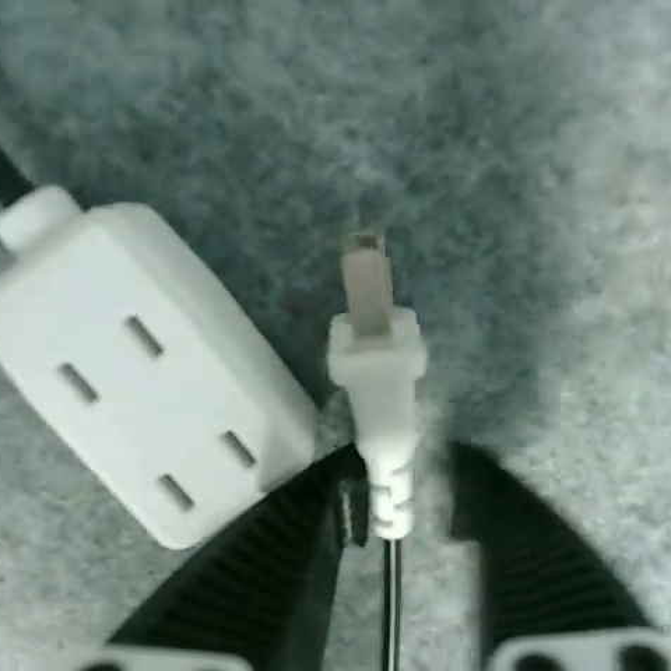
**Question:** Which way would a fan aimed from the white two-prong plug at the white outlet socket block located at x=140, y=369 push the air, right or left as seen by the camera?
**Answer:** Left

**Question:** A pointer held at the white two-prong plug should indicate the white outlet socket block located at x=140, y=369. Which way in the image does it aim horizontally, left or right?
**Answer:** Left

